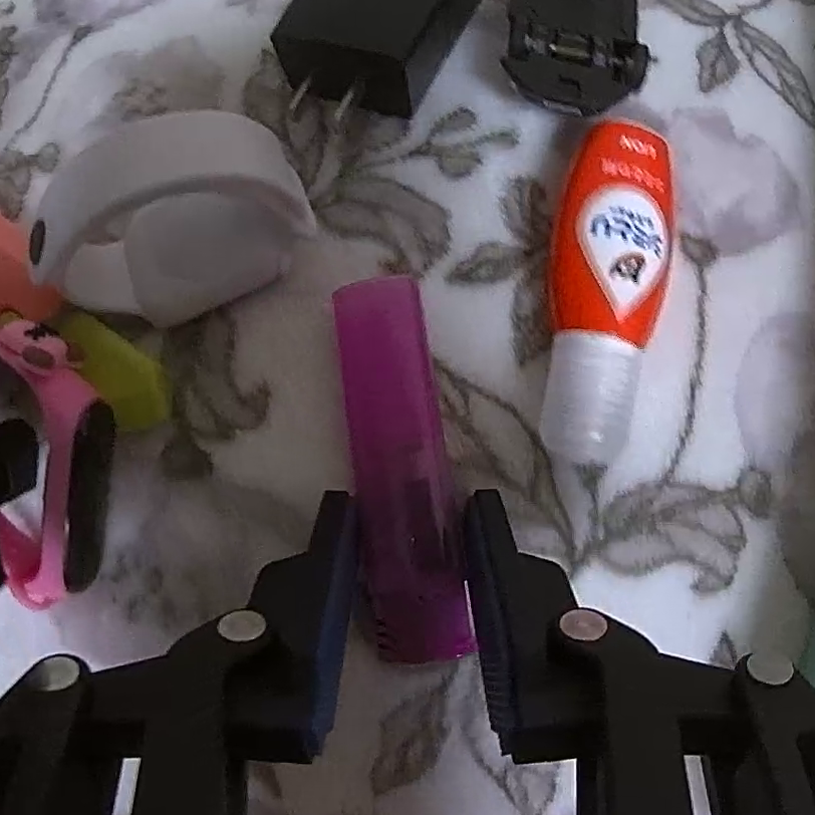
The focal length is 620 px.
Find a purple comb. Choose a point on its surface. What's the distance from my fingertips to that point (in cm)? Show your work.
Where the fingertips would meet: at (409, 519), depth ≈ 12.9 cm
Purple comb: at (412, 549), depth ≈ 11.4 cm
Forward = object depth − fingertip depth = 11.4 − 12.9 = -1.5 cm
Right of the fingertips ≈ 0.0 cm
Down from the fingertips ≈ 0.2 cm
Total distance = √(forward² + right² + down²) = √((-1.5)² + 0.0² + 0.2²) = 1.5 cm
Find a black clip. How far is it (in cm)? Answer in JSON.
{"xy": [579, 59], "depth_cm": 13.3}
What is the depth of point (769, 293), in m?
0.133
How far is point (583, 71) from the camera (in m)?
0.131
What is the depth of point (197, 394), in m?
0.137
